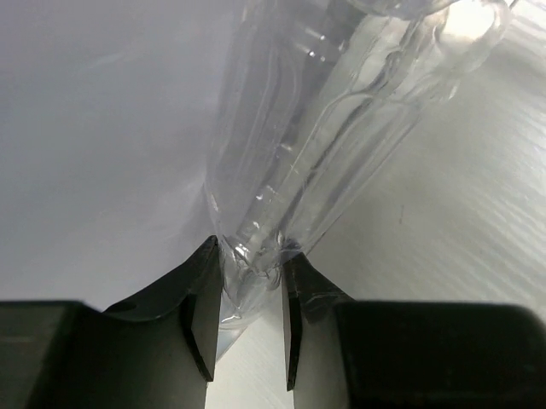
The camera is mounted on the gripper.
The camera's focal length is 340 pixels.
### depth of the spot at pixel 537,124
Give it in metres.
I'd say 0.100 m.

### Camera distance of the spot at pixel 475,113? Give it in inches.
I'd estimate 4.2 in.

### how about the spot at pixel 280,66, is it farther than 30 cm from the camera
Nope.

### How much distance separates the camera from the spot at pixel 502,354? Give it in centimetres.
Estimated at 3.1 cm.

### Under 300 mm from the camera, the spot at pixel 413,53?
Yep.

